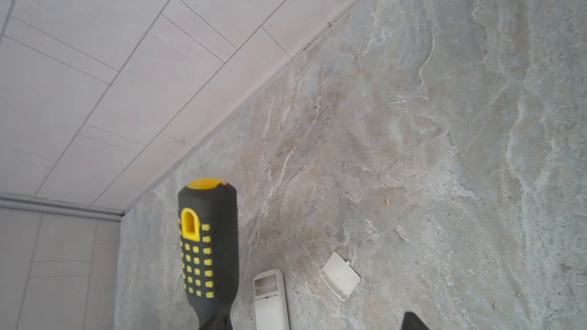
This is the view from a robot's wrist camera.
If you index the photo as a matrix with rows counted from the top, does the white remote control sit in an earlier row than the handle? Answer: no
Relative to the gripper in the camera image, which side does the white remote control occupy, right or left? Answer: left
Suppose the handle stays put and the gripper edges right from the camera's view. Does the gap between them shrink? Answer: no
